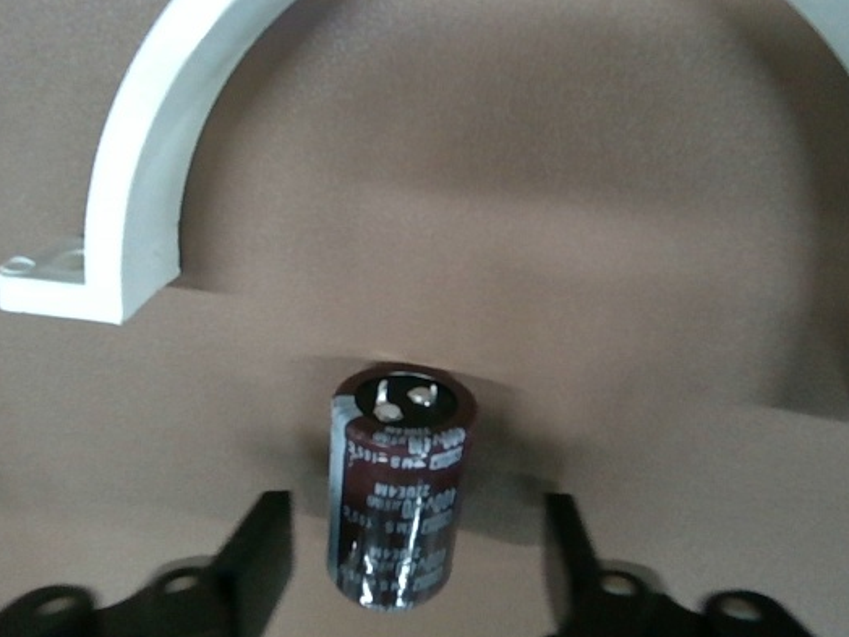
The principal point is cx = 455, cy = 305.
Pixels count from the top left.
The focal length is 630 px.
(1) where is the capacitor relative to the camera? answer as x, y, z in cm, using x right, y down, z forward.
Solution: (-1.1, 3.5, 12.2)
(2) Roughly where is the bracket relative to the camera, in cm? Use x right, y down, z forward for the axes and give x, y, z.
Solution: (-5.5, -2.4, 11.0)
